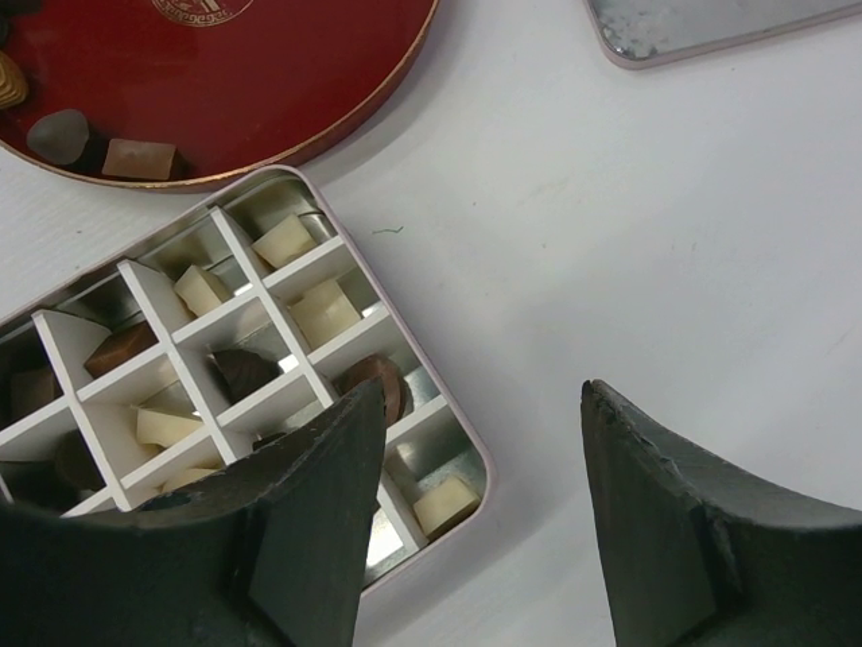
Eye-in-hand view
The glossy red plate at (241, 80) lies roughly 28 centimeters from the fingertips.
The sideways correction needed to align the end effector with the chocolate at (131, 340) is 16 centimeters to the left.
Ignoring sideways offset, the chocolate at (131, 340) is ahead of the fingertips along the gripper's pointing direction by 8 centimeters.
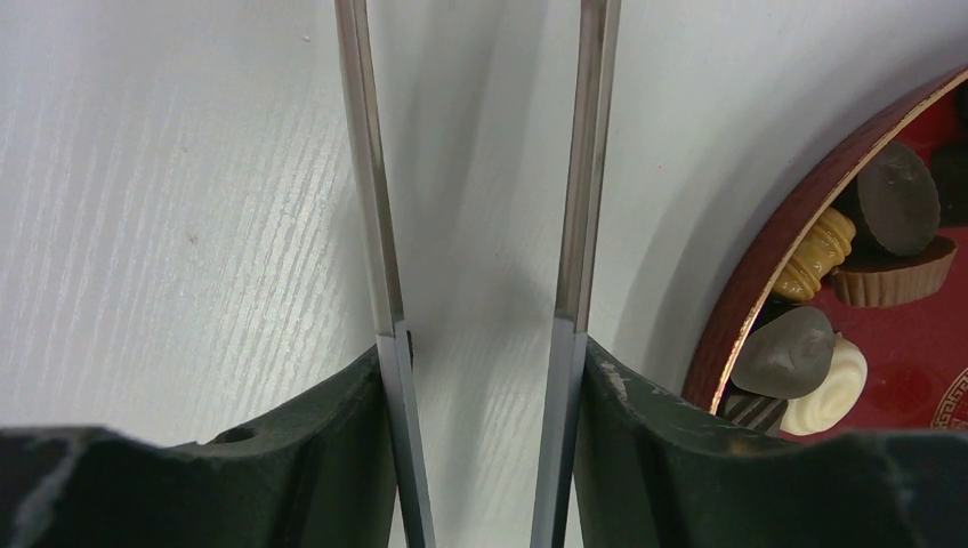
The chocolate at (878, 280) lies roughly 12 centimeters from the fingertips.
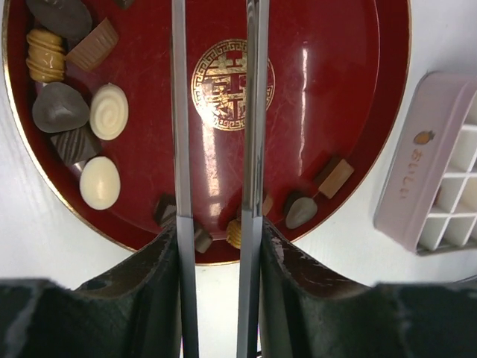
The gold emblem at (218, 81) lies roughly 14 centimeters from the fingertips.
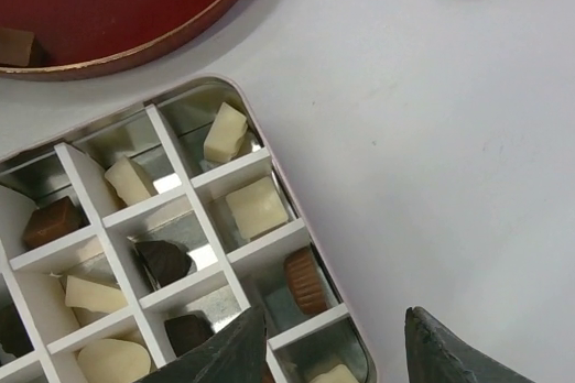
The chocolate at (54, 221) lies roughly 17 centimeters from the fingertips.
